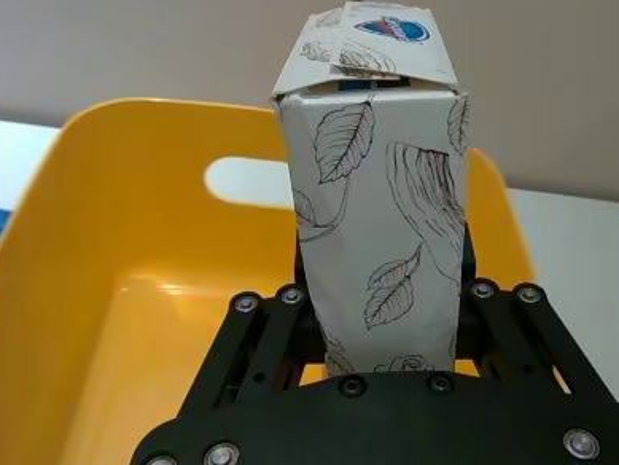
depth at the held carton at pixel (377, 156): 11.6 cm.
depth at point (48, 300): 27.4 cm.
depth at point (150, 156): 31.0 cm.
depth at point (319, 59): 12.2 cm.
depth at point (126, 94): 43.5 cm.
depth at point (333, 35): 13.1 cm.
